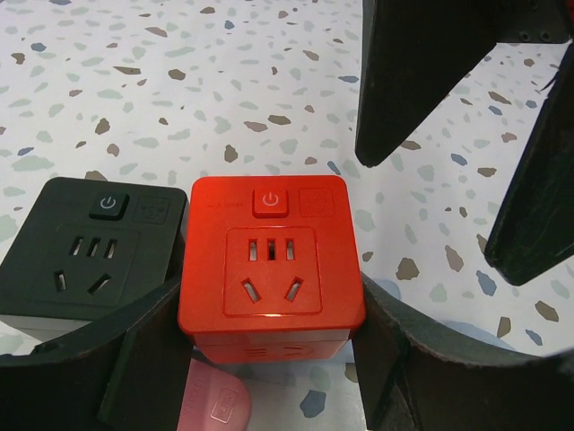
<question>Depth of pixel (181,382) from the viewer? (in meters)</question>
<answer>0.118 meters</answer>
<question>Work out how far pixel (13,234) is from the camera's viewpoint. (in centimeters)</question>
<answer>22.1 centimeters</answer>
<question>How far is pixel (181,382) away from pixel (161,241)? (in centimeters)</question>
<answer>5.2 centimeters</answer>
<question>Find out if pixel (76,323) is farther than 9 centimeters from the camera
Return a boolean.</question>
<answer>True</answer>
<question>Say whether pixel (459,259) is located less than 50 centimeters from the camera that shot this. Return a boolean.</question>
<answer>True</answer>
